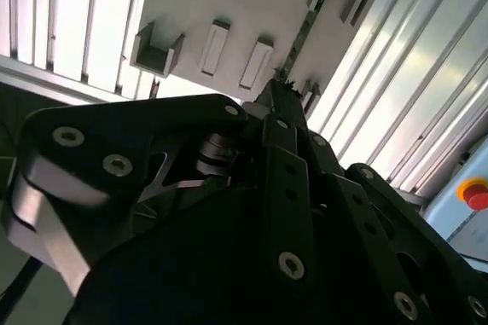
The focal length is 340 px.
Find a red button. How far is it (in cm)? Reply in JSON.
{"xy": [479, 198], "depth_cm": 37.6}
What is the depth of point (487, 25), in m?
0.334
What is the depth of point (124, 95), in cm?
39.5
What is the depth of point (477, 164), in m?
0.376
